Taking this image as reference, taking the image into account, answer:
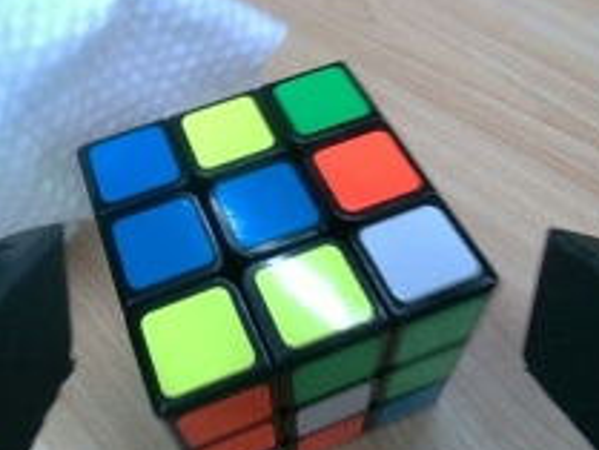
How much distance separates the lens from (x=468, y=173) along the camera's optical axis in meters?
0.180

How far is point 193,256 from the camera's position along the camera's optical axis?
0.318 ft

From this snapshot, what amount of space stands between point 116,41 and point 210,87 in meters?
0.025

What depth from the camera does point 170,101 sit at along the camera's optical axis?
0.433 ft

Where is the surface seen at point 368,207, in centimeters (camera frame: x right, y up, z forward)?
(1.0, 0.2, 9.1)

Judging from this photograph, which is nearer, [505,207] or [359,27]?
[505,207]

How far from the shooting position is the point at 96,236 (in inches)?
6.68

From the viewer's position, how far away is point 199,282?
9.4 centimetres

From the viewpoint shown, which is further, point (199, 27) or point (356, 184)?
point (199, 27)

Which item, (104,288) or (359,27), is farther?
(359,27)

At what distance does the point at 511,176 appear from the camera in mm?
180

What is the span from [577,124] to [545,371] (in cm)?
11.6

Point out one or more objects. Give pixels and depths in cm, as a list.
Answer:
- cube (276, 225): 9.7 cm

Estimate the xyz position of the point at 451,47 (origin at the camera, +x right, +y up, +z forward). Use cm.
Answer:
(4.9, 5.8, 21.1)

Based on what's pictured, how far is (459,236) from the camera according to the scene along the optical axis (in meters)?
0.089

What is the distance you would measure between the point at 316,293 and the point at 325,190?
0.019 m

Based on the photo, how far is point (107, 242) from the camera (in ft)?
0.319
